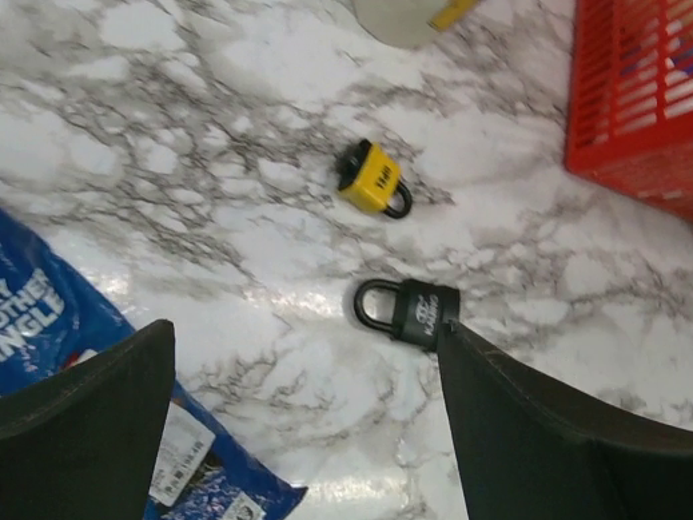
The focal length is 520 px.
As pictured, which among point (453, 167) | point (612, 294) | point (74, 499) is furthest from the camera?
point (612, 294)

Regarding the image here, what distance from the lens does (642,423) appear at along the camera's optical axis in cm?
7.9

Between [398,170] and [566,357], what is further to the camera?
[566,357]

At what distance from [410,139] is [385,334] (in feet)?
0.569

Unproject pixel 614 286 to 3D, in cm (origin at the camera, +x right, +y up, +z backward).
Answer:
(28.3, -2.8, -55.8)

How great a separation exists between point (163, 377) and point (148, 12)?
13.28 inches

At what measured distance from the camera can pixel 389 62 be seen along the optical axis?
0.468 metres

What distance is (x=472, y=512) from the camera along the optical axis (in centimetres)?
11.6

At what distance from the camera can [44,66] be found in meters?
0.344

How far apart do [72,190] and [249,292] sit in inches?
5.44

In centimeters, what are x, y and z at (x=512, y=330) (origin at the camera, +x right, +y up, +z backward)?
(15.4, -6.6, -49.0)

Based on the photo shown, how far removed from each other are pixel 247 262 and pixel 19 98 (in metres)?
0.186

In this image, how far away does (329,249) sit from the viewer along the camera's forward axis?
0.419 meters

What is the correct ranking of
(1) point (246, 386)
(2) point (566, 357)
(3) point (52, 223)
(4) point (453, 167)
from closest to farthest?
1. (3) point (52, 223)
2. (1) point (246, 386)
3. (4) point (453, 167)
4. (2) point (566, 357)

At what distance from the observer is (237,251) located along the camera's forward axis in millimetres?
386

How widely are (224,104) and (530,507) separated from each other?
0.371 m

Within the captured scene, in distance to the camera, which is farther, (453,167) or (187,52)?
(453,167)

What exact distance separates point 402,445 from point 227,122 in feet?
0.956

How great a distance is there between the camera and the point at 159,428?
0.438 feet

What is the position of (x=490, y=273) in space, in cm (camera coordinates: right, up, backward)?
(13.3, -1.2, -48.7)

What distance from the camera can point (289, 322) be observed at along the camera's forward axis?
1.303 ft

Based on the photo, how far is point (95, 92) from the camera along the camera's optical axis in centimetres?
35.6

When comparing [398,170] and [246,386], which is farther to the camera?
[398,170]
